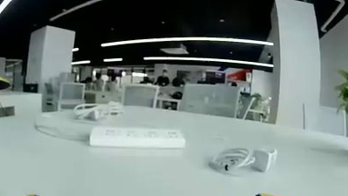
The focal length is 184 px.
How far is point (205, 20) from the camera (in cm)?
326.0
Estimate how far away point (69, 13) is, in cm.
342.2
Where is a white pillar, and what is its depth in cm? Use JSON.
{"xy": [295, 63], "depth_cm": 182.1}
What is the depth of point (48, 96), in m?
3.480
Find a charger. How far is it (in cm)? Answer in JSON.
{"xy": [264, 159], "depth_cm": 27.2}
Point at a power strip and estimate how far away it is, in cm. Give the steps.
Pixel: (137, 137)
Endpoints: (89, 136), (184, 139)
Size in pixels = √((184 − 89)² + (139 − 136)²) = 95 px
Physical size ≈ 20.6 cm
Depth = focal length × physical size ÷ size in pixels = 184 × 20.6 ÷ 95 = 39.9 cm
